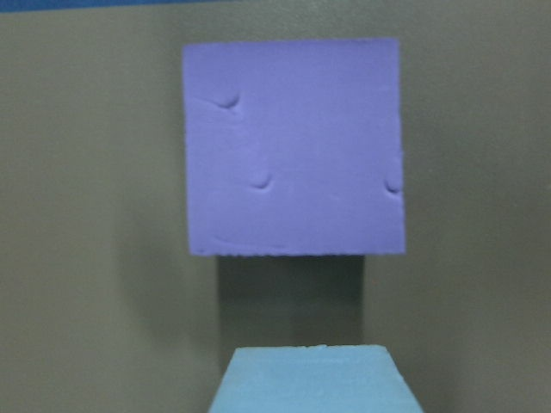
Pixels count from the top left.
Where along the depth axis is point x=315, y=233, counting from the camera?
0.111 m

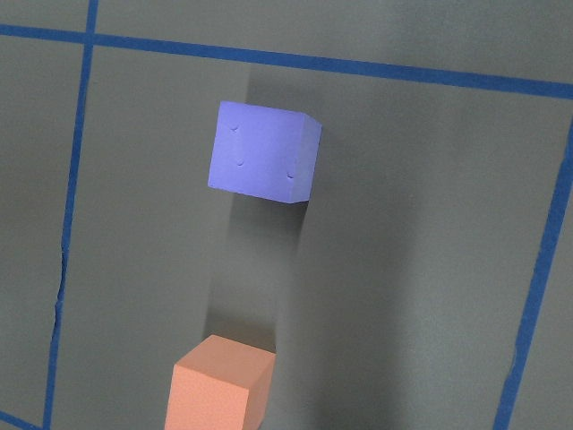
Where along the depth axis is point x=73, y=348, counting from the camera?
0.406 m

